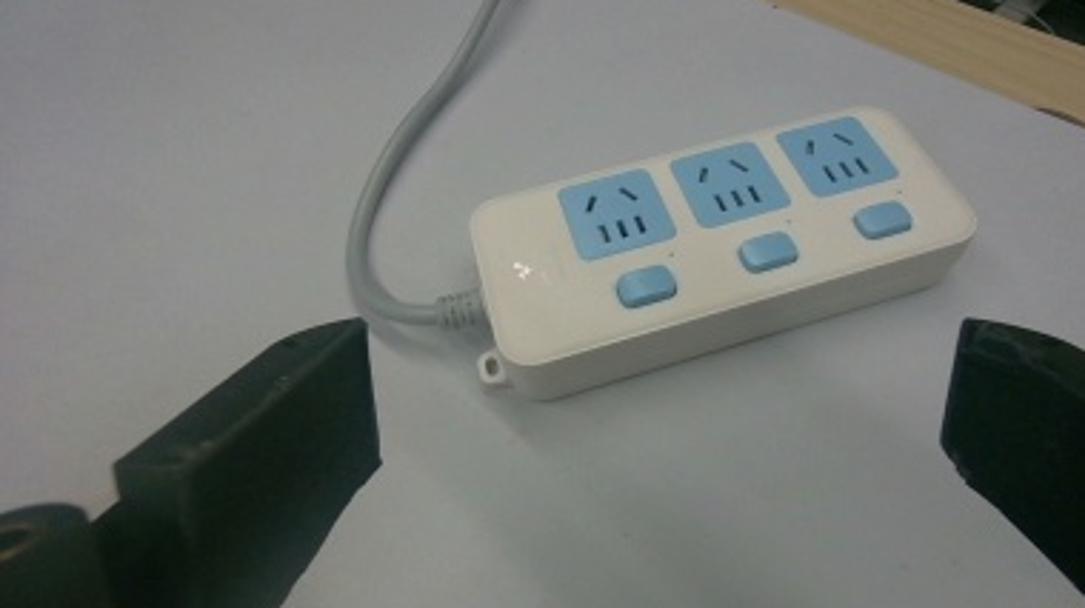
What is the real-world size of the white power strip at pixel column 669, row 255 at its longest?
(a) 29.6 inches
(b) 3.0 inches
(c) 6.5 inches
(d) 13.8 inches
(c) 6.5 inches

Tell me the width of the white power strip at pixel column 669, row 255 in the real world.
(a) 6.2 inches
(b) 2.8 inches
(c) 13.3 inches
(b) 2.8 inches

